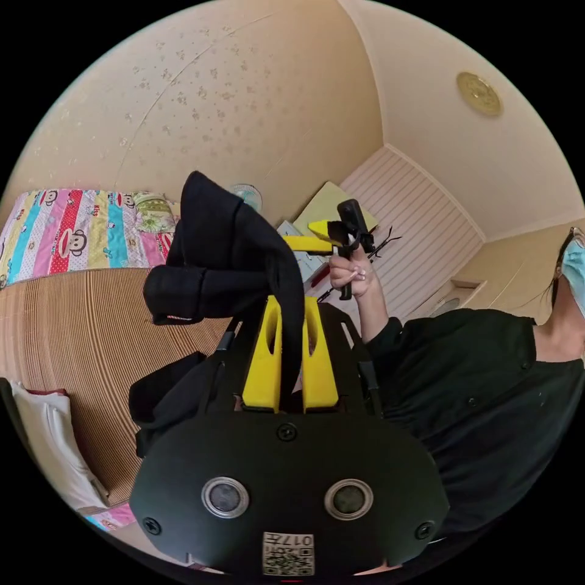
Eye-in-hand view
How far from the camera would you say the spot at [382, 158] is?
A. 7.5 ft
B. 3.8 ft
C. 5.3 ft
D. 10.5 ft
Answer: A
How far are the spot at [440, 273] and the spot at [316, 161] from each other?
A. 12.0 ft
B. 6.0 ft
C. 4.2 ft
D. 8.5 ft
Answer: D
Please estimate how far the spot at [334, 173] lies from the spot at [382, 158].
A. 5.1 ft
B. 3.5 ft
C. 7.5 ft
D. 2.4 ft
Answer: B
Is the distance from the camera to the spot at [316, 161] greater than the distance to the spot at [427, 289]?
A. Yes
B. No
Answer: B
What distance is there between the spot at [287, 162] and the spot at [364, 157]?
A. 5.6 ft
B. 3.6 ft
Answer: A
